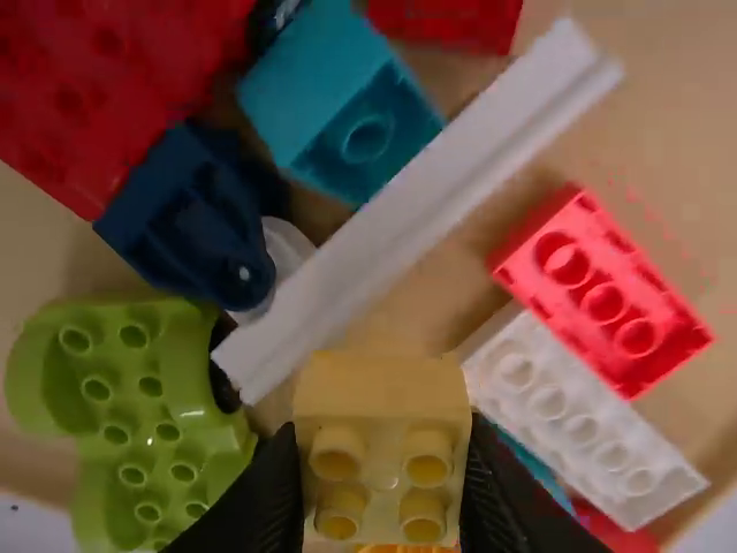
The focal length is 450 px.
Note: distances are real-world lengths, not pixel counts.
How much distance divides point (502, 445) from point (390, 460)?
0.02 meters

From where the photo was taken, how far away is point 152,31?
0.09 m

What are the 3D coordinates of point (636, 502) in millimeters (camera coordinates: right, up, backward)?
(88, -76, -153)

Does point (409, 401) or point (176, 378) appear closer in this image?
point (409, 401)

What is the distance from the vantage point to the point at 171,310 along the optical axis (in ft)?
0.40

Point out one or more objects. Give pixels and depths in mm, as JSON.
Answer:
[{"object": "red block", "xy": [599, 294], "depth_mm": 125}, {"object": "white bar", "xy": [426, 207], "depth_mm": 93}, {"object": "teal block", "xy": [347, 115], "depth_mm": 94}, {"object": "white block", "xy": [576, 416], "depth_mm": 137}]

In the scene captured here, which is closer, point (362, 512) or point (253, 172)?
point (362, 512)

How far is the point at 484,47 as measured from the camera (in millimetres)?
102

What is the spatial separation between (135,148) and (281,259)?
0.127 feet

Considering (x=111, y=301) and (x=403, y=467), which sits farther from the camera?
(x=111, y=301)

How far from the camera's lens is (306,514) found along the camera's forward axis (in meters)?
0.09

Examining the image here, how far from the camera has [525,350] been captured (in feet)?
0.42

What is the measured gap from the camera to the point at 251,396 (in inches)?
4.19

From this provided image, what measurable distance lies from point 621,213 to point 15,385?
0.17 m

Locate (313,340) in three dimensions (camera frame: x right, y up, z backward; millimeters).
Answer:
(-15, -14, -102)

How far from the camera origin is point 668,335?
12.9cm

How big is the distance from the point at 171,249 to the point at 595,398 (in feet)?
0.41

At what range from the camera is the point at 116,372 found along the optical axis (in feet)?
0.41
